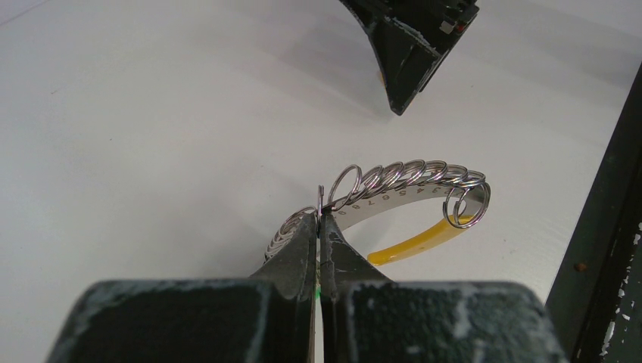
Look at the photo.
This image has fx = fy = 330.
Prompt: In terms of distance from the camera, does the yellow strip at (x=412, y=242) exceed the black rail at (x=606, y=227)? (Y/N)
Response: N

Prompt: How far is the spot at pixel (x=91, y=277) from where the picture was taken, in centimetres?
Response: 26.2 centimetres

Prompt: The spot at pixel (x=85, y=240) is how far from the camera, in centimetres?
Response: 27.7 centimetres

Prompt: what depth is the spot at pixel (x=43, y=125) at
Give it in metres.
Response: 0.343 metres

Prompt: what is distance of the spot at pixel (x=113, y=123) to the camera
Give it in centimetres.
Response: 34.3 centimetres

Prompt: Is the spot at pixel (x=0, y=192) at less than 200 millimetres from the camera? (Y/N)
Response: N

